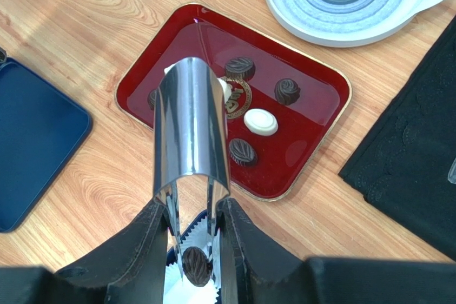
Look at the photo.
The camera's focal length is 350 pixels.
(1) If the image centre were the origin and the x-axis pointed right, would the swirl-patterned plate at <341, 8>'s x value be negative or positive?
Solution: Positive.
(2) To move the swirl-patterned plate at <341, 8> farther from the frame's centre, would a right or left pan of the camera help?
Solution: Left.
